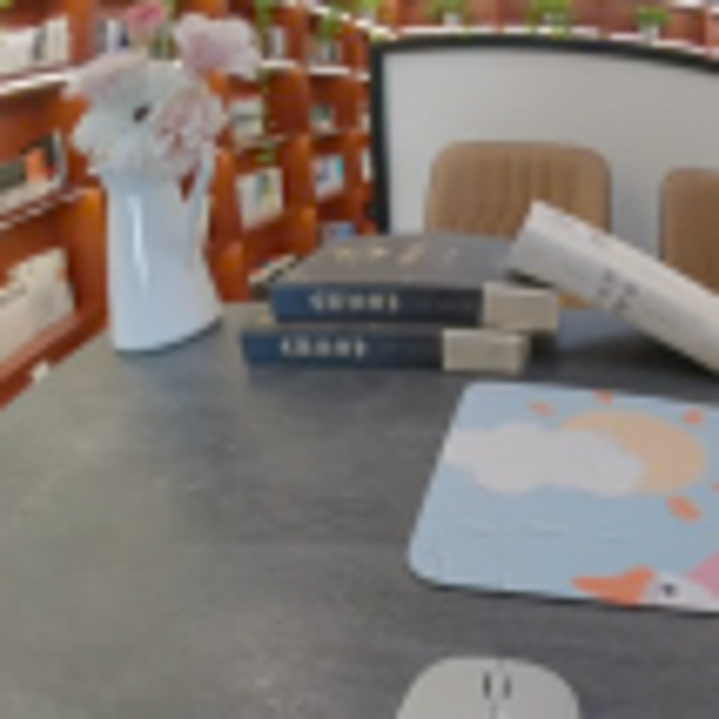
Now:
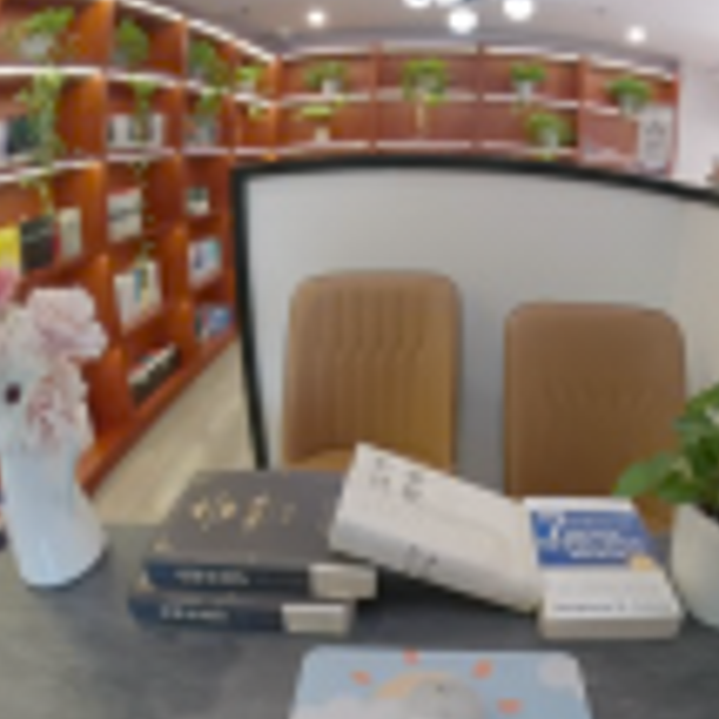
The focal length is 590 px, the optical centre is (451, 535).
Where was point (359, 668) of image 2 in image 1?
[538, 400]
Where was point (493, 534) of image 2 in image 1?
[691, 296]
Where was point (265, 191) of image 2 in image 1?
[403, 65]
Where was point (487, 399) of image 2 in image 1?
hidden
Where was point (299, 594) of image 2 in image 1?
[463, 321]
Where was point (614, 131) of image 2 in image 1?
out of view
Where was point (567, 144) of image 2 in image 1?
hidden
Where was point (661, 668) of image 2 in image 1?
out of view
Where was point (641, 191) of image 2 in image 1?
out of view
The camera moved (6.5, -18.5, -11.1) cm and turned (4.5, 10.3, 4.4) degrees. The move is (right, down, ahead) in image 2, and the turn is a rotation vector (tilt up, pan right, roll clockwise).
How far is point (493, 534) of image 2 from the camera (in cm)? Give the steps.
Same point in image 1: (691, 296)
Lens distortion: too large to triangulate
Depth by eye ≈ 61.0 cm
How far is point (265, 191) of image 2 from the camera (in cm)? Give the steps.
Same point in image 1: (403, 65)
Lens distortion: too large to triangulate
Depth by eye ≈ 125.3 cm
